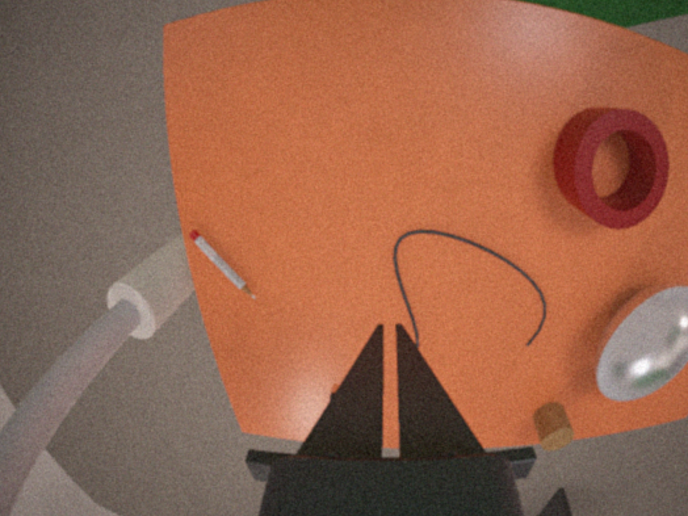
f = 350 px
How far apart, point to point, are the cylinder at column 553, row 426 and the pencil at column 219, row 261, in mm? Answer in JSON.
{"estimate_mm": 469}
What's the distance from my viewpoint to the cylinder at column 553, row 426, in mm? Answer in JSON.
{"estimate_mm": 369}
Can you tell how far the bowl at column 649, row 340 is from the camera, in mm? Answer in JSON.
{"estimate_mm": 337}
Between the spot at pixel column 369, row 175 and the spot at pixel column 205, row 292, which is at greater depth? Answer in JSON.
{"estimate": "spot at pixel column 205, row 292"}
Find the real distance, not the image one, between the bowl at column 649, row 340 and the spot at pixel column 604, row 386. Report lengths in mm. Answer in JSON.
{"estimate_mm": 100}
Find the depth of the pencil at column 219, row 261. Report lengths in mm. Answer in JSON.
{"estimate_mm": 375}
